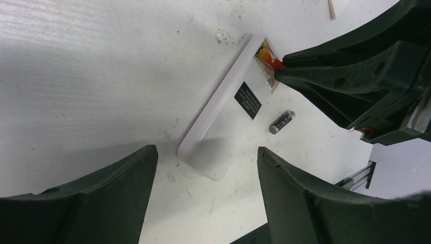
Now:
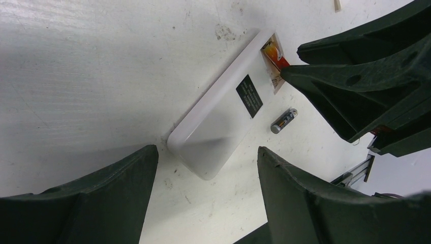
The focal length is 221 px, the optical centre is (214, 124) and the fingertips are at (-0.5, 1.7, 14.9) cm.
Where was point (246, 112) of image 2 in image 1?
[246, 115]
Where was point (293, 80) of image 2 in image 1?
[286, 81]
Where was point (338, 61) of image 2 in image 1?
[322, 66]
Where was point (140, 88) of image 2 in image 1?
[147, 85]
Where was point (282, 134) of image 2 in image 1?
[280, 135]
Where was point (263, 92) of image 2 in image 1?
[260, 95]
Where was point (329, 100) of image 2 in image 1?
[322, 97]
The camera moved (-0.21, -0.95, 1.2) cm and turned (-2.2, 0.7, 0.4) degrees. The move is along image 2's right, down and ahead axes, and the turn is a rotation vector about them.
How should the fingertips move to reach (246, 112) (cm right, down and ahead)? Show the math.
Match in image 1: (246, 115)
Lens distortion: small
With the camera's turn undone = (246, 115) rotated by (2.2, -0.7, -0.4) degrees = (243, 106)
Parallax in y = 106 − 112 = -6 px, too small to triangulate
Estimated depth ≈ 18.2 cm
Right of the camera = (x − centre x) × depth / focal length = (246 − 214) × 18.2 / 221 = 2.6 cm
Down from the camera = (y − centre y) × depth / focal length = (112 − 124) × 18.2 / 221 = -1.0 cm
Offset = (right, down, depth) − fingertips = (2.6, -1.0, 18.2) − (-0.5, 1.7, 14.9) = (3.1, -2.7, 3.3) cm
Between the fingers? no
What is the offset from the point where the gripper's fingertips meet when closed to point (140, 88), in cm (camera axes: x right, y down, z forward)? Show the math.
Match in image 1: (147, 85)
Lens distortion: small
With the camera's turn undone = (147, 85) rotated by (2.2, -0.7, -0.4) degrees = (143, 77)
Parallax in y = 77 − 88 = -11 px
Pixels from centre = 77 − 124 = -47 px
Depth = (focal length × move down − pixels from centre × move ahead) / parallax = (221 × (-0.95) − (-47) × 1.2) / (-11) = (-209.95 − (-56.4)) / (-11) = -153.55 / (-11) = 14.0 cm
Right of the camera = (x − centre x) × depth / focal length = (140 − 214) × 14.0 / 221 = -4.7 cm
Down from the camera = (y − centre y) × depth / focal length = (88 − 124) × 14.0 / 221 = -2.3 cm
Offset = (right, down, depth) − fingertips = (-4.7, -2.3, 14.0) − (-0.5, 1.7, 14.9) = (-4.2, -4.0, -0.9) cm
Between the fingers? no
